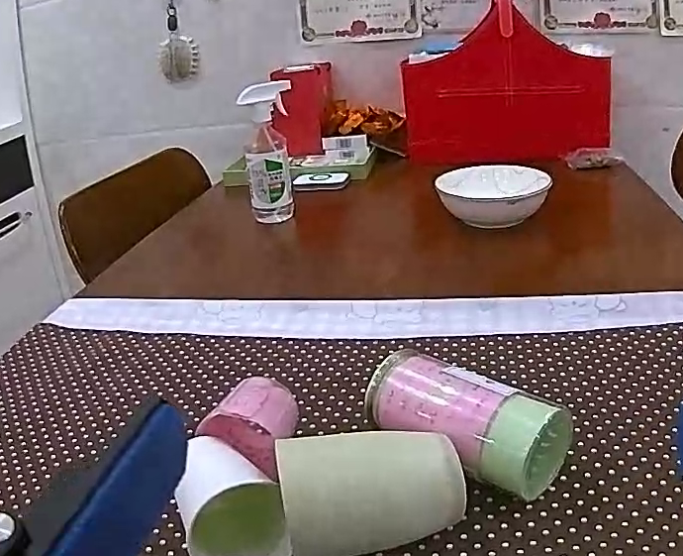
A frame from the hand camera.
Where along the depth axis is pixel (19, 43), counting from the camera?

148.6 centimeters

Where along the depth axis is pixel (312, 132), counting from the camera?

129.1 centimeters

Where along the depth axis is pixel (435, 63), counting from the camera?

113.6 centimeters

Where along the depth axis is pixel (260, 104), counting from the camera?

93.0 centimeters

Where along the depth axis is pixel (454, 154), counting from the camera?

120.7 centimeters

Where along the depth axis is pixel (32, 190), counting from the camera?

162.5 centimeters

